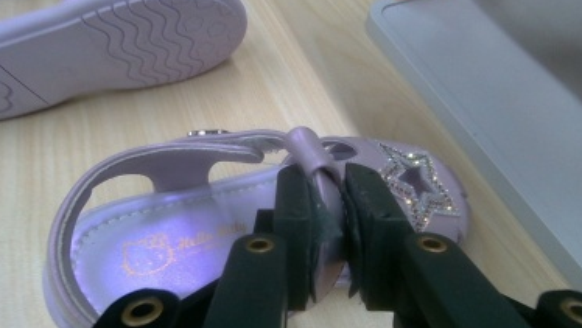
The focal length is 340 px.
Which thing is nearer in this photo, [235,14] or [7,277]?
[7,277]

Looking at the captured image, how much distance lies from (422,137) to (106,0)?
0.599ft

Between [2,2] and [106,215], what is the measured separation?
0.733 feet

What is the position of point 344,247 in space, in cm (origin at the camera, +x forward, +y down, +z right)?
(8.6, 2.1, 1.4)

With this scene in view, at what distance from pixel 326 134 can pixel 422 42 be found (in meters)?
0.104

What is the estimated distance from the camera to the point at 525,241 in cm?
17.5

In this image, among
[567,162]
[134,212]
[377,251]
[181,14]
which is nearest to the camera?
[377,251]

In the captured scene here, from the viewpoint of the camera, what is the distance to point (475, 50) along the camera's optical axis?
23.7 centimetres

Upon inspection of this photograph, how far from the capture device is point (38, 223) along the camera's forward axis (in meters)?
0.169

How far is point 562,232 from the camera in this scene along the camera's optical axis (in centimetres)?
17.1

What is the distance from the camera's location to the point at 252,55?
23.6 cm

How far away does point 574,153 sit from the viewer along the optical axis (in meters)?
0.197

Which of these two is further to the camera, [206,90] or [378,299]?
[206,90]

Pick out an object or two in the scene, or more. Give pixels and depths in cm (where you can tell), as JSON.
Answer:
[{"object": "upright sandal", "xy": [157, 238], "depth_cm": 13.7}, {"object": "glittery star", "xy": [419, 185]}]

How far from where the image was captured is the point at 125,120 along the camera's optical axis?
0.669 ft

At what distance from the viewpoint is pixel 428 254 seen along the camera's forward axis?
2.61 inches

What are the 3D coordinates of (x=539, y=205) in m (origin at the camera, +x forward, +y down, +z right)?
(0.178, 0.022, 0.133)

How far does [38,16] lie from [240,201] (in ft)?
0.413
